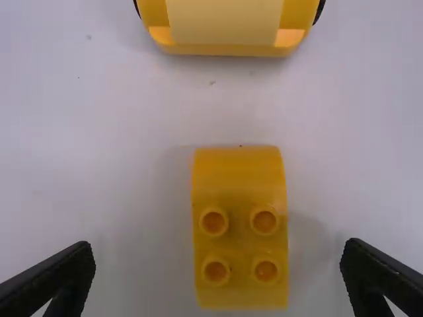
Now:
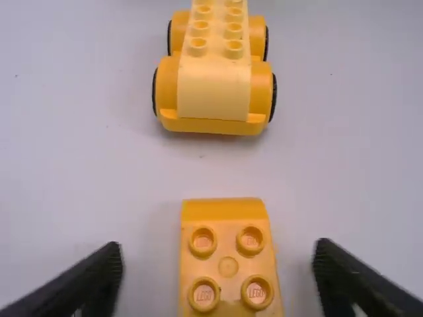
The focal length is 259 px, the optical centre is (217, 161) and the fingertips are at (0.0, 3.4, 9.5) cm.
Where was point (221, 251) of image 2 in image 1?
[233, 226]
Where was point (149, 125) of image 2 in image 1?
[139, 34]
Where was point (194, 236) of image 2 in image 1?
[206, 210]
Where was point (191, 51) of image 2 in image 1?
out of view
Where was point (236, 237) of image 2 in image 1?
[248, 214]
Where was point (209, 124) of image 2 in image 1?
[218, 49]
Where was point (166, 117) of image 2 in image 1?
[159, 41]
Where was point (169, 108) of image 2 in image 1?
[160, 25]
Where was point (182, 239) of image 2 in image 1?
[193, 215]
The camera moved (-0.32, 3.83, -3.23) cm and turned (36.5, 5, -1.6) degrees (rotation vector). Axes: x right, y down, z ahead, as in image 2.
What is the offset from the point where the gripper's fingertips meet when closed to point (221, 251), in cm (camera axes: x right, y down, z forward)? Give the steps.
In image 1: (233, 226)
Lens distortion: small
With the camera's turn undone = (233, 226) rotated by (-36.5, -5, 1.6) degrees = (206, 476)
Disparity in y = 476 - 251 = 225 px
Pixels from centre = 476 - 161 = 315 px
Depth = (focal length × move down - pixels from centre × move ahead) / disparity = (259 × 3.83 - 315 × (-3.23)) / 225 = (991.97 - (-1017.45)) / 225 = 2009.42 / 225 = 8.9 cm
Right of the camera = (x - centre x) × depth / focal length = (221 - 217) × 8.9 / 259 = 0.1 cm
Down from the camera = (y - centre y) × depth / focal length = (251 - 161) × 8.9 / 259 = 3.1 cm
Offset = (right, down, depth) - fingertips = (0.1, 3.1, 8.9) - (0.0, 3.4, 9.5) = (0.1, -0.3, -0.6) cm
Would the fingertips close on that exact spot? yes
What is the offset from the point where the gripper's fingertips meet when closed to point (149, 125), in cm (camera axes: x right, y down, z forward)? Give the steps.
In image 1: (139, 34)
Lens distortion: small
With the camera's turn undone = (139, 34) rotated by (-36.5, -5, 1.6) degrees = (123, 205)
Disparity in y = 205 - 125 = 80 px
Pixels from centre = 205 - 161 = 44 px
Depth = (focal length × move down - pixels from centre × move ahead) / disparity = (259 × 3.83 - 44 × (-3.23)) / 80 = (991.97 - (-142.12)) / 80 = 1134.09 / 80 = 14.2 cm
Right of the camera = (x - centre x) × depth / focal length = (149 - 217) × 14.2 / 259 = -3.7 cm
Down from the camera = (y - centre y) × depth / focal length = (125 - 161) × 14.2 / 259 = -2.0 cm
Offset = (right, down, depth) - fingertips = (-3.7, -2.0, 14.2) - (0.0, 3.4, 9.5) = (-3.7, -5.4, 4.7) cm
Would the fingertips close on that exact spot? no
